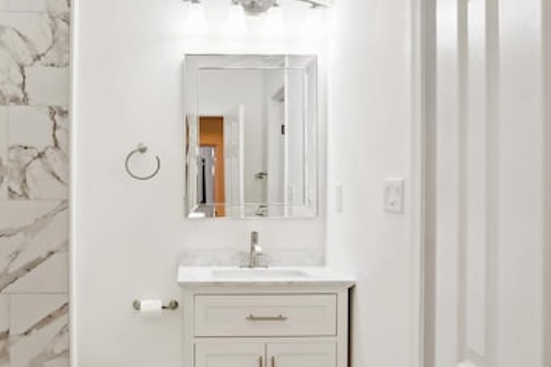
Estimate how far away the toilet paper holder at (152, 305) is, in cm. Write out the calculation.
Opposite edges: (132, 306), (179, 305)
Physical size ≈ 24.0 cm
Apparent size = √((179 − 132)² + (306 − 305)²) = 47 px
Focal length ≈ 610 px
Distance from the camera = focal length × physical size ÷ apparent size = 610 × 24.0 ÷ 47 = 311.5 cm
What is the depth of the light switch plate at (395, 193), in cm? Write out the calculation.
Opposite edges: (394, 178), (394, 213)
Physical size ≈ 11.7 cm
Apparent size = 213 − 178 = 35 px
Distance from the camera = focal length × physical size ÷ apparent size = 610 × 11.7 ÷ 35 = 203.9 cm
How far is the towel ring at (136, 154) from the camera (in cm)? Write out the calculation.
Opposite edges: (123, 162), (161, 162)
Physical size ≈ 19.5 cm
Apparent size = 161 − 123 = 38 px
Distance from the camera = focal length × physical size ÷ apparent size = 610 × 19.5 ÷ 38 = 313.0 cm
